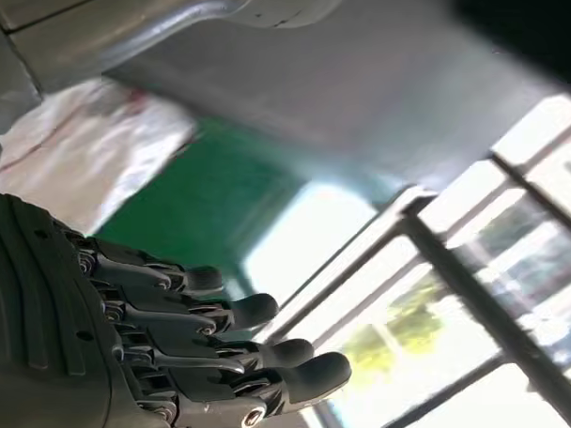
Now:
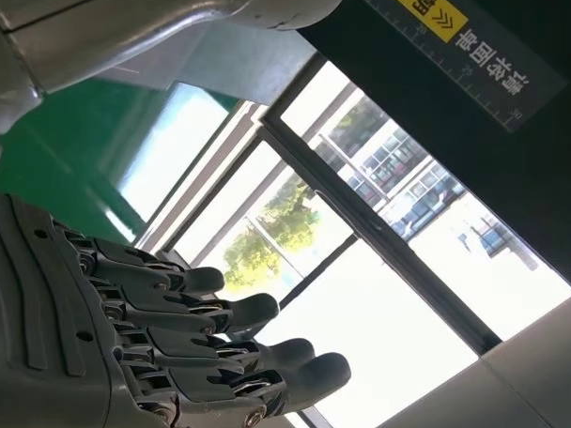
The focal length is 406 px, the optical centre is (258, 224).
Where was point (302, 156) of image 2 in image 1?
[440, 255]
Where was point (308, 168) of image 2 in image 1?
[446, 268]
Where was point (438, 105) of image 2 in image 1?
out of view
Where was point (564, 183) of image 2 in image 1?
out of view
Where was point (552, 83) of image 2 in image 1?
out of view
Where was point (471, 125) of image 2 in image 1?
out of view
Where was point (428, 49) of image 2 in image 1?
out of view
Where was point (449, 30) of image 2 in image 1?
out of view
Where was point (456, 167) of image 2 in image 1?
out of view
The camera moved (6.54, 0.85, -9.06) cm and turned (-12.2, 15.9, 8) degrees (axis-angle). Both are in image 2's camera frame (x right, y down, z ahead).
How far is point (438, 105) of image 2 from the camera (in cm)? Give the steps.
Same point in image 1: out of view, so can't triangulate
Depth by eye ≈ 32.1 cm
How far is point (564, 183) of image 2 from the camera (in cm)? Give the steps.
Same point in image 1: out of view, so can't triangulate
Depth by eye ≈ 29.7 cm
